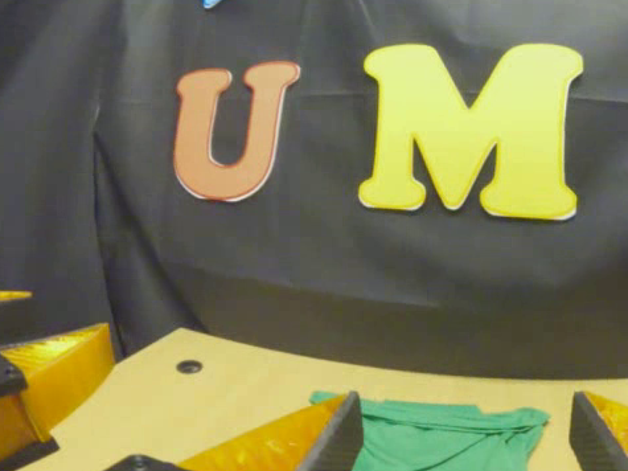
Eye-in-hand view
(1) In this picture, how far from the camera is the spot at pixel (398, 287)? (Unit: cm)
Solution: approx. 68.2cm
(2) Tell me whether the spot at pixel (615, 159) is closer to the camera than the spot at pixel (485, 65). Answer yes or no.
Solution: yes
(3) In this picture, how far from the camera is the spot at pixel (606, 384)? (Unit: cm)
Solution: approx. 58.0cm
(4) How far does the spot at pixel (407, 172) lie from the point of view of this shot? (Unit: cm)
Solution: approx. 64.6cm
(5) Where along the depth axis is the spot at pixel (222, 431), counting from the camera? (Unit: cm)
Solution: approx. 58.1cm
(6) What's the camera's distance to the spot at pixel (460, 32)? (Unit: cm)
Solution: approx. 58.5cm
